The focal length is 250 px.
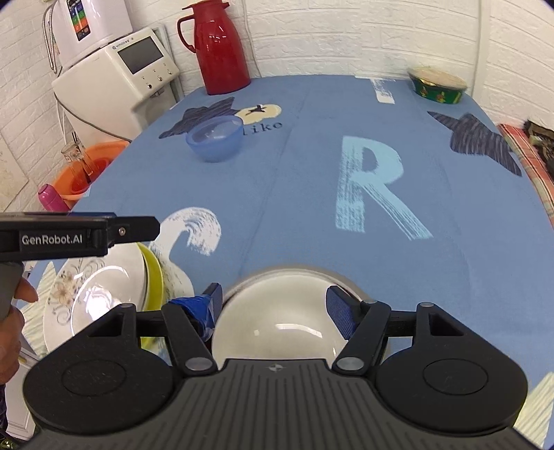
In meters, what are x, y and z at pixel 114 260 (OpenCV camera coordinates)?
(-0.201, 0.043, 0.271)

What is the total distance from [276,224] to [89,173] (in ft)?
2.556

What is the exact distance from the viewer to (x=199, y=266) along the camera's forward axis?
27.9 cm

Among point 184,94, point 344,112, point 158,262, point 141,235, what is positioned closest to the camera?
point 141,235

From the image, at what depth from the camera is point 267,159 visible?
39.0 cm

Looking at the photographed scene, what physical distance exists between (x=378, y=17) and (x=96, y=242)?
0.753m

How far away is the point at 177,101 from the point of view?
2.725 ft

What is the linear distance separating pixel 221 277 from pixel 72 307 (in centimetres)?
20.9

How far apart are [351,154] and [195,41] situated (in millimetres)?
564

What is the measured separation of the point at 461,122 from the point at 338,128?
0.280 m

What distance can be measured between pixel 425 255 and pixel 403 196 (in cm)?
9.0

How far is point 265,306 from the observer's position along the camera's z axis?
19.8cm

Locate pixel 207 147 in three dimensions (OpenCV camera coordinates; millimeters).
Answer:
(-107, -120, 373)

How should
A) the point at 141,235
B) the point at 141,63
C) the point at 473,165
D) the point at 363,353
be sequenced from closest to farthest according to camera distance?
the point at 363,353 < the point at 141,235 < the point at 473,165 < the point at 141,63

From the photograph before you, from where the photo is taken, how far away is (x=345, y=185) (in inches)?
12.86

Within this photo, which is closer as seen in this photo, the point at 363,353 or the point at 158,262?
the point at 363,353

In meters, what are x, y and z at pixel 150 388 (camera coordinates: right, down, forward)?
(-0.028, 0.036, 0.043)

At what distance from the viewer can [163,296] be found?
0.240 meters

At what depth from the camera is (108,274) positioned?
26.6 centimetres

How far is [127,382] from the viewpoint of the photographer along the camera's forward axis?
4.3 centimetres

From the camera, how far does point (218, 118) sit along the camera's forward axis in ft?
1.413

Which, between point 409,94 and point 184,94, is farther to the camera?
point 184,94

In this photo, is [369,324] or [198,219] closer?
[369,324]
